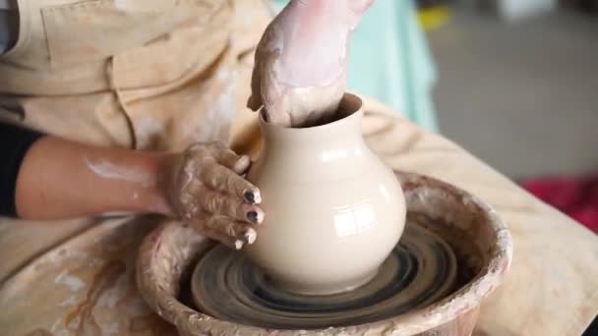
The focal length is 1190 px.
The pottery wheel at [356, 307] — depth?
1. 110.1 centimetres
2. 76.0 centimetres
1. 110.1 centimetres
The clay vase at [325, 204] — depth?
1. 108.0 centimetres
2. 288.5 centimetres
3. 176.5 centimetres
1. 108.0 centimetres
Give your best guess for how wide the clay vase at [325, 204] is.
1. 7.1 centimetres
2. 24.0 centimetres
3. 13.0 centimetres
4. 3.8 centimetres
3. 13.0 centimetres
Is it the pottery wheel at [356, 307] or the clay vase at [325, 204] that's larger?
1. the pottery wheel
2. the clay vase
1. the pottery wheel
